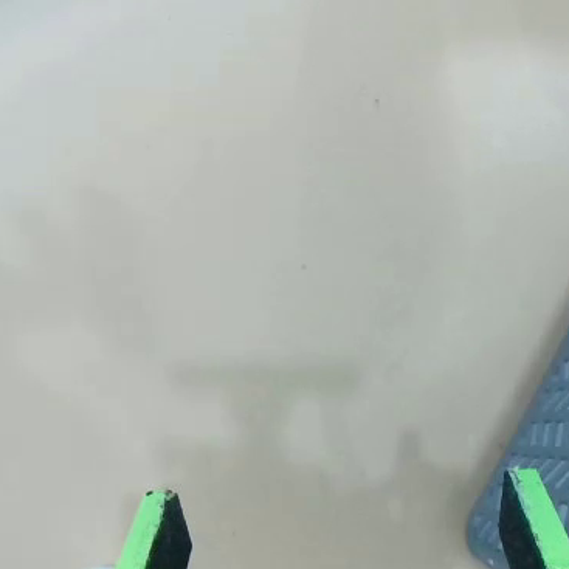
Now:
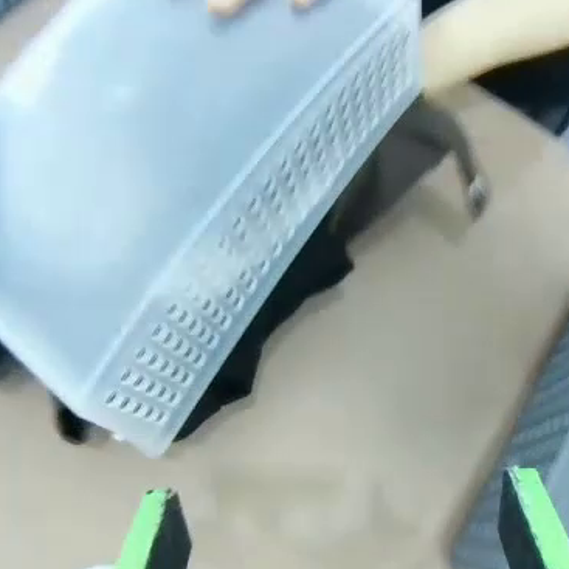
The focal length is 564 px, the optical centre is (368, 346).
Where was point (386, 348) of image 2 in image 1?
[384, 229]
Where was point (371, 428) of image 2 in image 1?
[358, 345]
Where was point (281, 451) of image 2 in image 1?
[226, 378]
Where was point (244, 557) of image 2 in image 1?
hidden
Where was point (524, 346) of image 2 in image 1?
out of view
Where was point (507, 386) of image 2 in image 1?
[551, 293]
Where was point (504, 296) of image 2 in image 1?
[548, 170]
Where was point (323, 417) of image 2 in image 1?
[288, 328]
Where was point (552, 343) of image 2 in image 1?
out of view
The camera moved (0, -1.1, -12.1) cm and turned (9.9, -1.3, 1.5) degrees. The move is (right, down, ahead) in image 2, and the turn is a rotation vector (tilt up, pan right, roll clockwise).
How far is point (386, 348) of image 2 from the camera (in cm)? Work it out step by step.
Same point in image 1: (384, 229)
Lens distortion: small
Corrected for the turn = (384, 229) rotated by (-9.9, 1.3, -1.5) degrees = (395, 327)
Shift in y = 327 - 348 = -21 px
Pixels from centre = 327 - 346 = -19 px
Depth = (focal length * move down - pixels from centre * move ahead) / shift = (564 * (-1.1) - (-19) * (-12.1)) / (-21) = (-620.4 - 229.9) / (-21) = -850.3 / (-21) = 40.5 cm
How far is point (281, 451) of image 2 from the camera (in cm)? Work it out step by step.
Same point in image 1: (226, 378)
Lens distortion: small
Corrected for the turn = (226, 378) rotated by (-9.9, 1.3, -1.5) degrees = (238, 481)
Shift in x = 238 - 281 = -43 px
Pixels from centre = 238 - 368 = -130 px
Depth = (focal length * move right - pixels from centre * move ahead) / shift = (564 * 0 - (-130) * (-12.1)) / (-43) = (0 - 1573) / (-43) = -1573 / (-43) = 36.6 cm
